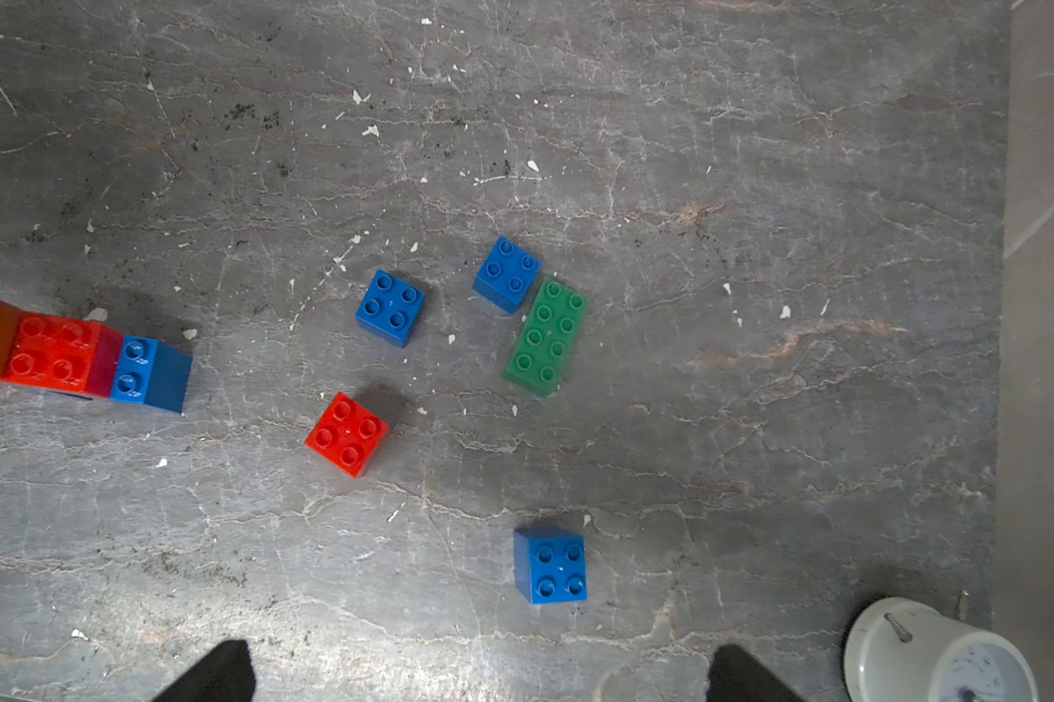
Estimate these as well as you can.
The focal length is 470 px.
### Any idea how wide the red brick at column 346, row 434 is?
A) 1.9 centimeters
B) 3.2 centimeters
B

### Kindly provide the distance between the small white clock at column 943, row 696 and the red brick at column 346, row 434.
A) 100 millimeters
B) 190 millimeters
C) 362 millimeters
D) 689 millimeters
C

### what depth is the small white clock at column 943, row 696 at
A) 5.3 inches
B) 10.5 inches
B

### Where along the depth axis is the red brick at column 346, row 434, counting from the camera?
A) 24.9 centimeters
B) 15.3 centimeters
A

